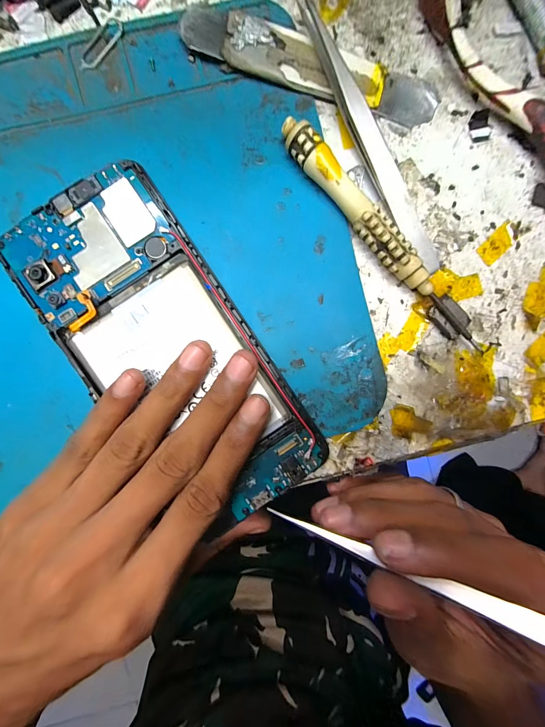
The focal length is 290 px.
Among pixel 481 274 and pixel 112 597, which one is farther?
pixel 481 274

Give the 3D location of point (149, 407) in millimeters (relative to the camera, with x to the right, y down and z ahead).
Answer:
(-47, 17, 109)

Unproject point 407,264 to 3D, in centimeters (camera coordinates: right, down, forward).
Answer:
(5.7, -4.2, 12.1)

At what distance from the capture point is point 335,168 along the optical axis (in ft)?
0.39

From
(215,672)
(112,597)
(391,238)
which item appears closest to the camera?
(112,597)

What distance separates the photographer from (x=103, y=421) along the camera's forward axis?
0.365ft

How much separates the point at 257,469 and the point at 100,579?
0.06 m

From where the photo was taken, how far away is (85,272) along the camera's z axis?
0.398ft

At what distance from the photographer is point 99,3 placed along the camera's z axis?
0.420 ft

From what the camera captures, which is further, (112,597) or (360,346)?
(360,346)

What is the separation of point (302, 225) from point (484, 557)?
0.14m

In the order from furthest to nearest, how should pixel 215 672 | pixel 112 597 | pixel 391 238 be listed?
pixel 215 672 → pixel 391 238 → pixel 112 597

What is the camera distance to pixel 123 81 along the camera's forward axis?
5.03 inches

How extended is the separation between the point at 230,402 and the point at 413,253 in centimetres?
9.7

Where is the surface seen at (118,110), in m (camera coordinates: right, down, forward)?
(-0.069, -0.112, 0.128)

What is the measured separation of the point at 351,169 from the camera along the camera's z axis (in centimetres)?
13.2

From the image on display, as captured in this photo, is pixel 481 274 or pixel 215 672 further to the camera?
pixel 215 672

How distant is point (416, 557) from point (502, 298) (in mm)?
119

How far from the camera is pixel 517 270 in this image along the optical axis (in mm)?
134

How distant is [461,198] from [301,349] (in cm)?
10.2

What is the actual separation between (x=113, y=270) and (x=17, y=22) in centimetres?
12.0

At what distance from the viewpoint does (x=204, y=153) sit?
0.13 m

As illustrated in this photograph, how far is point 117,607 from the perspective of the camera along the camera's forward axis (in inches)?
3.58
